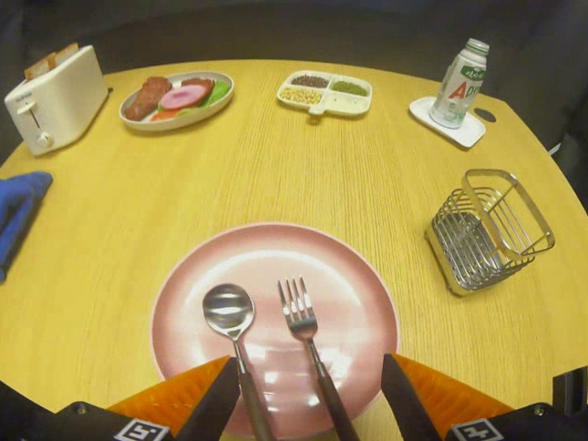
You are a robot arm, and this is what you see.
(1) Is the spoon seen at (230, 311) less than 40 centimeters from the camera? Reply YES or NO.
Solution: YES
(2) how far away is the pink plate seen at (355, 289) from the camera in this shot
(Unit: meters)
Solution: 0.243 meters or so.
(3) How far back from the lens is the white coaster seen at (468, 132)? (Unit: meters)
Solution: 0.447 meters.
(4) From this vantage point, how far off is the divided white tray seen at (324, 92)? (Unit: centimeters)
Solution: Close to 46.4 centimeters.
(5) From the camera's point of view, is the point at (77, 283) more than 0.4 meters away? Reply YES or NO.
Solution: NO
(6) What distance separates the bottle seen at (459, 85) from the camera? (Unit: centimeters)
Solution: The bottle seen at (459, 85) sits about 37.1 centimeters away.
